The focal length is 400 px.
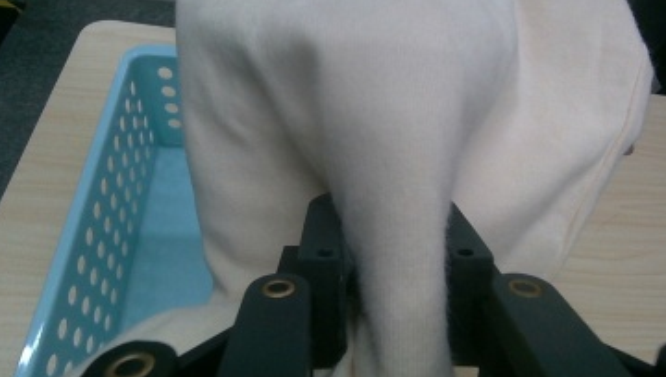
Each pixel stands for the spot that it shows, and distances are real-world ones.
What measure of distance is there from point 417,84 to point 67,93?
348mm

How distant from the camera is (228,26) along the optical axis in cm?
11.0

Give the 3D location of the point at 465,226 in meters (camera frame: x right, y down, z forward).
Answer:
(0.029, 0.008, 0.089)

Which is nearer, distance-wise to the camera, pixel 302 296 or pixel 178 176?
pixel 302 296

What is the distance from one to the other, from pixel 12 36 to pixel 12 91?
0.787 feet

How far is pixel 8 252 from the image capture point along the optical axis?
0.255 m

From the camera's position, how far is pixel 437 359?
0.076 meters

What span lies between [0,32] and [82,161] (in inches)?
53.82

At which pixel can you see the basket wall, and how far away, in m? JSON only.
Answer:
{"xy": [124, 191], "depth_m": 0.246}

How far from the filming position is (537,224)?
5.26 inches

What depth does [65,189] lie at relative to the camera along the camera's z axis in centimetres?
28.6

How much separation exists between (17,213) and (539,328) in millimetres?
321

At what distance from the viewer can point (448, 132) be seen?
3.25 inches

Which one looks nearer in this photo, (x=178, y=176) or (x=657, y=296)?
(x=178, y=176)

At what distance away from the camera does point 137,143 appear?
27.0 centimetres

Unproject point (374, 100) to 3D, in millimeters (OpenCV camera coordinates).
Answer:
(8, -18, 81)

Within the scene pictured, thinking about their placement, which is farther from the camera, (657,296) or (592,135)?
(657,296)

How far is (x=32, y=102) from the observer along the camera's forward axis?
3.798ft
